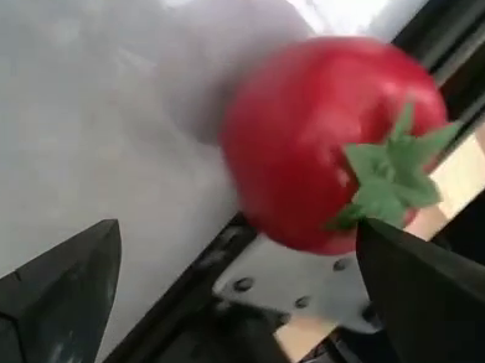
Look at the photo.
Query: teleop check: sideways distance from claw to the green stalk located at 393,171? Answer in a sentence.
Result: The off-center distance of the green stalk located at 393,171 from the gripper centerline is 1.8in right.
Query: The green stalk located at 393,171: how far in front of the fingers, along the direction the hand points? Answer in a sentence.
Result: Depth-wise, along the approach, the green stalk located at 393,171 lies in front of the fingers by 0.5in.
